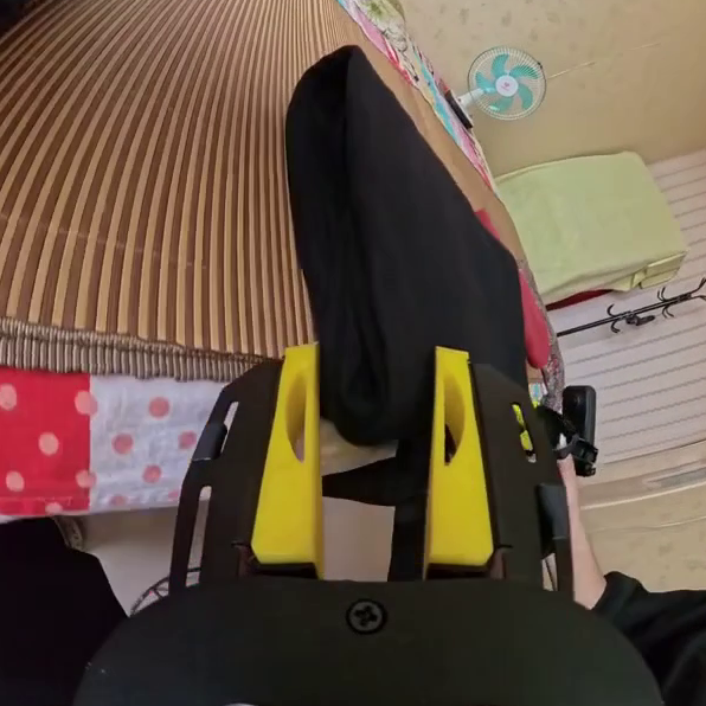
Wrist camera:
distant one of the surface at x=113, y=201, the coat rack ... The coat rack.
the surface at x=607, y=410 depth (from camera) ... 75.7 inches.
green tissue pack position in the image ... Not in frame.
